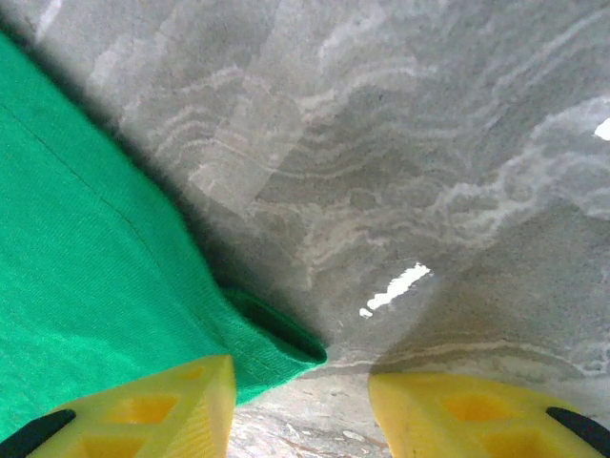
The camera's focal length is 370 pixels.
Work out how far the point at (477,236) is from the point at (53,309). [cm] 12.5 centimetres
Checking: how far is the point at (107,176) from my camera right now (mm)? 79 millimetres
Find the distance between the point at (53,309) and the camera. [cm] 11.7 centimetres
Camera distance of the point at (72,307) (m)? 0.113 metres
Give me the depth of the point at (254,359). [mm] 89 millimetres
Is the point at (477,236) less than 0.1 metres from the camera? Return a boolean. true
